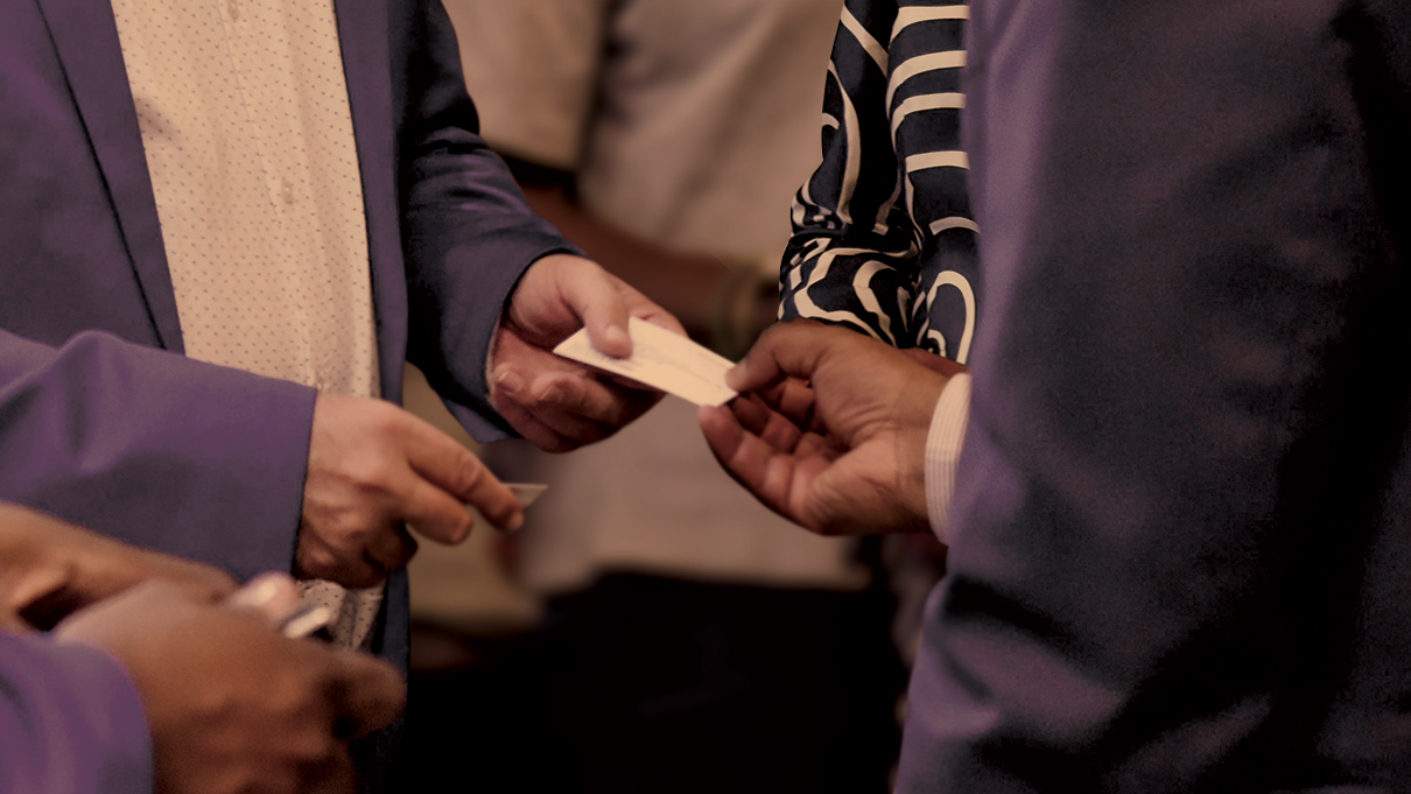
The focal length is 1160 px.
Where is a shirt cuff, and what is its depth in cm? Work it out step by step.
Pixel: (946, 450)
Endpoints: (935, 536), (956, 376)
Size in pixels = sqrt((956 - 935)**2 + (536 - 376)**2) = 161 px
True size ~ 7.1 cm
Distance = focal length * true size / size in pixels = 1160 * 7.1 / 161 = 51.2 cm
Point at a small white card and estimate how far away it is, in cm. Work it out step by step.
Pixel: (659, 363)
Endpoints: (563, 341), (734, 390)
Size in pixels = sqrt((734 - 563)**2 + (390 - 341)**2) = 178 px
True size ~ 8.7 cm
Distance = focal length * true size / size in pixels = 1160 * 8.7 / 178 = 56.7 cm
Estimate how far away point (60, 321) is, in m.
0.484
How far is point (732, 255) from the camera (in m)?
0.632
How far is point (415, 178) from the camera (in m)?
0.581
